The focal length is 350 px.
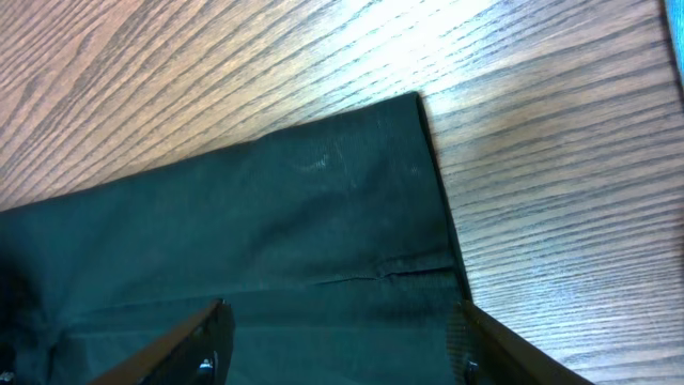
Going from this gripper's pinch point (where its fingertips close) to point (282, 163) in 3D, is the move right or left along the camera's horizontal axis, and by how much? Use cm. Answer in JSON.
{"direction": "left", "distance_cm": 3.3}

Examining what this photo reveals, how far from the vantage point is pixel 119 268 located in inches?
11.72

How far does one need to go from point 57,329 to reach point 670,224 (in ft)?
1.688

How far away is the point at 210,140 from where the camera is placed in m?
0.224

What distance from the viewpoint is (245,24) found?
19.1cm

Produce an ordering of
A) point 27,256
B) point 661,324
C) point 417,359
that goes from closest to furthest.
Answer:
point 661,324
point 417,359
point 27,256

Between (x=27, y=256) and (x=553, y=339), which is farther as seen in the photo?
(x=27, y=256)

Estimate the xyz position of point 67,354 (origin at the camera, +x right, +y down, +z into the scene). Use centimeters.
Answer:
(-29.4, 17.7, 37.2)

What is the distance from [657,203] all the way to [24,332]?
0.551 meters

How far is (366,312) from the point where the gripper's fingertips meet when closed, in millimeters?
138

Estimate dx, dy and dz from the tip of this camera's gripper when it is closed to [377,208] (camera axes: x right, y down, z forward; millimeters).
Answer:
(22, -25, 103)

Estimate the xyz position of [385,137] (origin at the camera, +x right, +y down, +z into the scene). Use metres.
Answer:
(0.024, -0.028, 0.182)

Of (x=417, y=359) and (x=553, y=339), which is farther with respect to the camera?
(x=417, y=359)

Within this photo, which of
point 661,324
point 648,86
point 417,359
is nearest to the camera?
point 648,86

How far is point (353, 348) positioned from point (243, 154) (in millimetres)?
149

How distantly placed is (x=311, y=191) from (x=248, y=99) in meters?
0.066

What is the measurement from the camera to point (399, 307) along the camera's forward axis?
215mm

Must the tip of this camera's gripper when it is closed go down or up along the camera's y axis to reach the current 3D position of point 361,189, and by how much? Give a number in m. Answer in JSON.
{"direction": "up", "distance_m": 0.036}

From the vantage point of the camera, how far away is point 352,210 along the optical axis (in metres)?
0.204

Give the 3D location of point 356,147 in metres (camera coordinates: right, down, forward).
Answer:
(0.010, -0.024, 0.189)

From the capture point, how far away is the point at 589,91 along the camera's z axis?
0.151 meters

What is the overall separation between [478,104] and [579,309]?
0.400ft

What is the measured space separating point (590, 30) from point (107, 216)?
0.333 metres

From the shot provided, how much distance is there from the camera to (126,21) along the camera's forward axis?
0.216 meters

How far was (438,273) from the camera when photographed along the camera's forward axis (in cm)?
19.9

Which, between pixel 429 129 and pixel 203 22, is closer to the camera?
pixel 429 129

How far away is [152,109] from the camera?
0.757 ft
